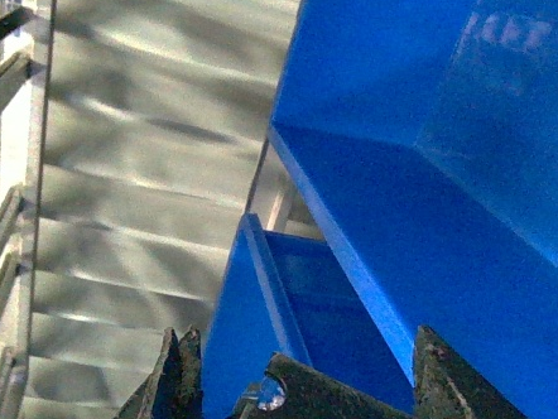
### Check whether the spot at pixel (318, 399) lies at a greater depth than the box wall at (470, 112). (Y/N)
N

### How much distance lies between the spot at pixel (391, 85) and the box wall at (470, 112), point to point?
0.077 m

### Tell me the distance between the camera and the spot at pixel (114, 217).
1.061 m

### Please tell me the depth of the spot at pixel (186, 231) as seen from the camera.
1.099 m

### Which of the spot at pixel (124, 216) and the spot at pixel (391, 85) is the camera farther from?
the spot at pixel (124, 216)

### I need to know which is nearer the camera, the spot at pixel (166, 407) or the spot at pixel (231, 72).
the spot at pixel (166, 407)

